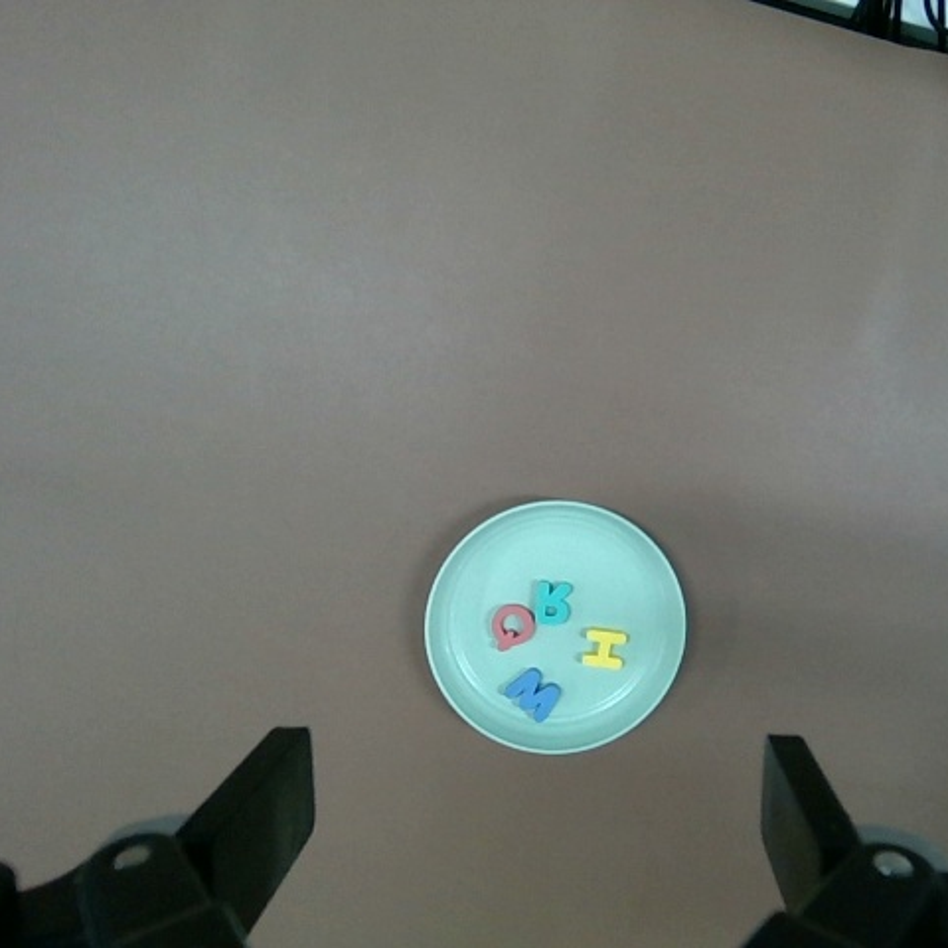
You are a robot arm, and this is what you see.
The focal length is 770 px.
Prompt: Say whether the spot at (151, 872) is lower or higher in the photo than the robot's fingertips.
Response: lower

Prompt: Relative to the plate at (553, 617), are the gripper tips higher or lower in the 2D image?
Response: lower

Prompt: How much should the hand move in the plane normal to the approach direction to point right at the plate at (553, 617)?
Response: left 1.8 cm and down 8.2 cm

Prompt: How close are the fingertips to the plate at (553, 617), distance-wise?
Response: approximately 44.1 cm

